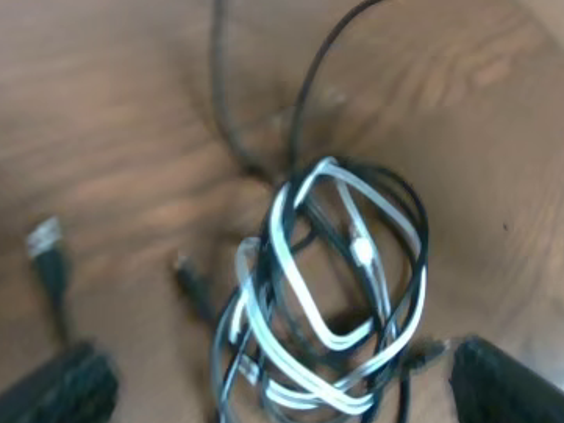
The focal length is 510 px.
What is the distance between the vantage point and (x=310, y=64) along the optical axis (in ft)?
1.286

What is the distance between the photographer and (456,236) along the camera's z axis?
0.384 m

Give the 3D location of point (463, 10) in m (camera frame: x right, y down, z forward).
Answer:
(0.212, -0.237, 0.582)

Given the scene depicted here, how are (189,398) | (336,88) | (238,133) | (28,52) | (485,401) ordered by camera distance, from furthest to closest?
(336,88)
(238,133)
(28,52)
(189,398)
(485,401)

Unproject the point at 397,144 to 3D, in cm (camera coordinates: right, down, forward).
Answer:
(9.2, -5.4, 40.0)

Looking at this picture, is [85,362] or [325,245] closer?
[85,362]

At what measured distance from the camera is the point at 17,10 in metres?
0.284

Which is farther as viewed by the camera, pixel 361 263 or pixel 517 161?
pixel 517 161

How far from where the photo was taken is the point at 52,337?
21.9cm

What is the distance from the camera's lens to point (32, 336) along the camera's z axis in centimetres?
21.5

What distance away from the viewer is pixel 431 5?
0.547 metres

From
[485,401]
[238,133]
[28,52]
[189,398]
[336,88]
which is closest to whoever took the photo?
[485,401]

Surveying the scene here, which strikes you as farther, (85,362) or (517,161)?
(517,161)

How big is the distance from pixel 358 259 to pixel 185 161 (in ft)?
0.396

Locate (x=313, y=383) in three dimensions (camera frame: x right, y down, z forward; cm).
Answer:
(1.4, 7.8, 23.3)

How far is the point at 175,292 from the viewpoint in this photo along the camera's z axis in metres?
0.255

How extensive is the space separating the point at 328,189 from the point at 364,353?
108 millimetres

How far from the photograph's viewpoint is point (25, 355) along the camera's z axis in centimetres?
21.1

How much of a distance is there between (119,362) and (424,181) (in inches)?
10.38

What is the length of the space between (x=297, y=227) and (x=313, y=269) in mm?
28

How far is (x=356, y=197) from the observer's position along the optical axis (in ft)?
1.141

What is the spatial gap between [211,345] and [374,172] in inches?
7.12

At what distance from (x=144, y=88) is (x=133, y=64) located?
0.71 inches
